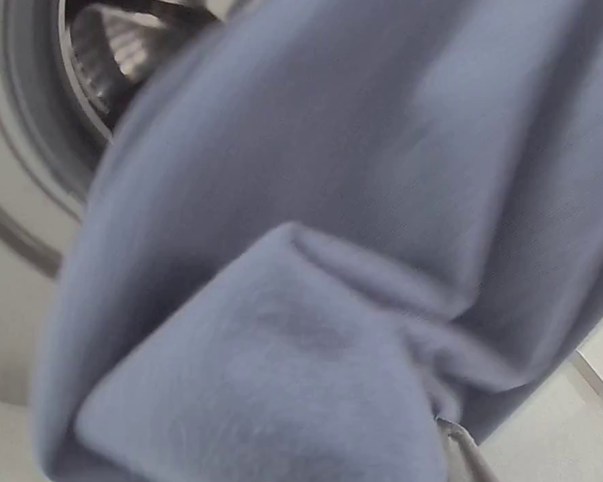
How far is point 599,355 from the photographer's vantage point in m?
1.61

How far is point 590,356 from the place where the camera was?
65.10 inches

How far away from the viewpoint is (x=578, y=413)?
1.21 metres

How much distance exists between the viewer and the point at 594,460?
943mm

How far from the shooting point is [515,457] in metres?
0.77

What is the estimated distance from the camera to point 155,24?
0.42m

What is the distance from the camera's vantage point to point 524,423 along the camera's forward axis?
3.081 ft

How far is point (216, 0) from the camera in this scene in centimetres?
40.7
